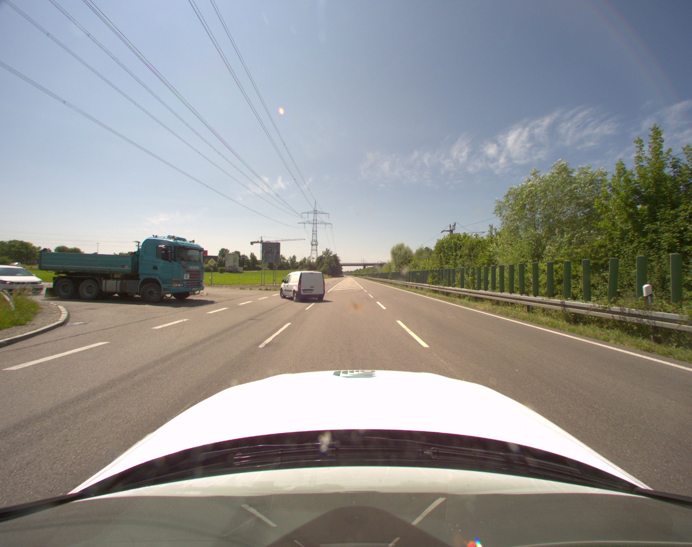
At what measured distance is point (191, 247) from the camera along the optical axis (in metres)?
14.2

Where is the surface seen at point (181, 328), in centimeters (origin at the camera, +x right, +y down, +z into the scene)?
(-489, 162, 749)

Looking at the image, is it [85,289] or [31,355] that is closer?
[31,355]

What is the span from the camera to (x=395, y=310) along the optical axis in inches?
433

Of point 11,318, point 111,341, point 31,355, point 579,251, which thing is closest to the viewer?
point 31,355

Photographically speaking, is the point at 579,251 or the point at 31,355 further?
the point at 579,251

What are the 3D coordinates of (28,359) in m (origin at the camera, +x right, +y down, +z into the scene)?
(-6.08, 1.62, 4.88)

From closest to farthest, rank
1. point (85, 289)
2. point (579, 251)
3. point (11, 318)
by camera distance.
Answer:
point (11, 318) < point (579, 251) < point (85, 289)

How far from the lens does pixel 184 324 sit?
8197mm

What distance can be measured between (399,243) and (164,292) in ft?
132

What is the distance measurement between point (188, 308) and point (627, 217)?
1746cm

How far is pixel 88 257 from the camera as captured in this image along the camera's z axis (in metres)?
13.4

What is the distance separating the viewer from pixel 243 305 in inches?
509

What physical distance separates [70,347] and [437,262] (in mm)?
25247

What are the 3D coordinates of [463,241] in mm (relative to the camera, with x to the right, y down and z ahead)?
(9386, -2506, 21622)

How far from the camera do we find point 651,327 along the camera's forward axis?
5.70 meters

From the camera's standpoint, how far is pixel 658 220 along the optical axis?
314 inches

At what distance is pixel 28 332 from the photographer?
675 centimetres

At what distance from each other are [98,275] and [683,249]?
24247 millimetres

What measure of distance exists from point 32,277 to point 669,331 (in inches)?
1052

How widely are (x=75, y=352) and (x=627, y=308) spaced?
11837mm

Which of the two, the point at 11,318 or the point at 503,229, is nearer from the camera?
the point at 11,318

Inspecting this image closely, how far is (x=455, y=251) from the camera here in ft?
74.8
